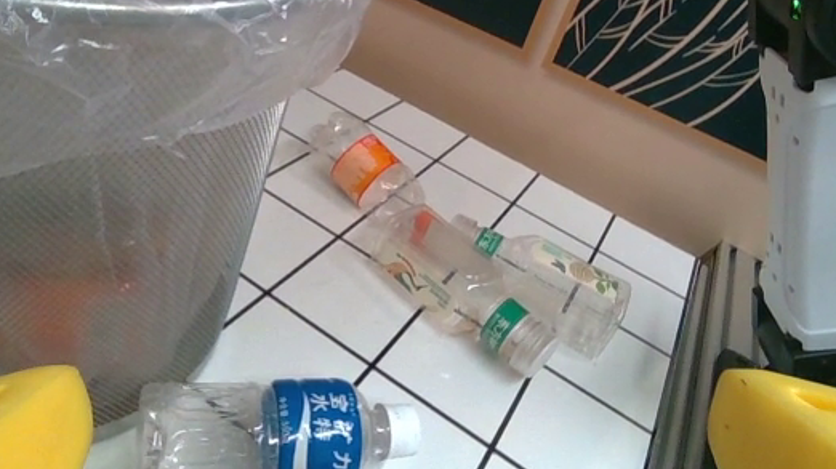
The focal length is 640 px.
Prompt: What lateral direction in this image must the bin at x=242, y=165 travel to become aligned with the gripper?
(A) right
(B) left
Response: (A)

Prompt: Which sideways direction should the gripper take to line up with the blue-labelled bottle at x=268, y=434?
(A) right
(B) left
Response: (B)

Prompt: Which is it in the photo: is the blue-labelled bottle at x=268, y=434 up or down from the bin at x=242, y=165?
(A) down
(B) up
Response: (A)

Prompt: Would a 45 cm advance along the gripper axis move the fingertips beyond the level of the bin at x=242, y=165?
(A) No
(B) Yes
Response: (B)

